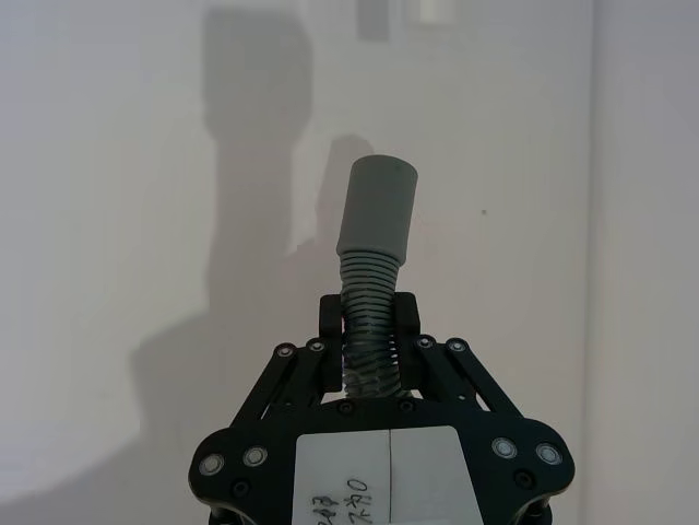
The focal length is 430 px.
<question>Please tell me whether point 204,282 or point 341,433 is farther from the camera.</question>
<answer>point 204,282</answer>
<question>Which is closer to where the photo was taken from, point 12,260 or point 571,71?</question>
<answer>point 12,260</answer>
<question>Point 375,240 from point 12,260, distance (inches)?</question>
<answer>5.2</answer>
<question>Based on this photo, what's the distance between point 341,433 and point 175,179 (inches)?</question>
<answer>4.9</answer>
<question>I'd like to know the distance between point 204,282 and point 69,298. (Unit: inches)</question>
<answer>2.0</answer>
<question>Is point 375,240 at less than 3in from the camera? True or false?</question>
<answer>False.</answer>
<question>depth from camera for point 175,179
(Unit: inches)</question>
<answer>7.0</answer>
<question>is point 69,298 closer than 4in to the camera
True or false?</question>
<answer>False.</answer>
